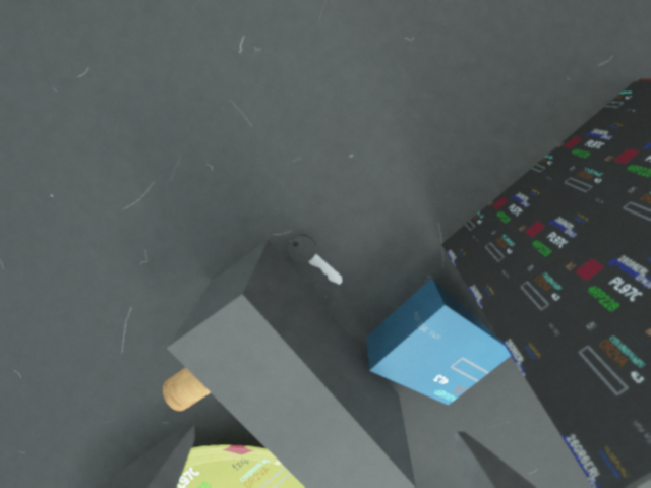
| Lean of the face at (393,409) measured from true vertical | 0 deg |
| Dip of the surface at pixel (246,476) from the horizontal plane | 0 deg |
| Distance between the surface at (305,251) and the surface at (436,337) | 4 in |
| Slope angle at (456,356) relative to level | 25 deg |
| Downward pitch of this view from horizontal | 70 deg |
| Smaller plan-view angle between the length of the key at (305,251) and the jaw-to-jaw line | 33 deg |
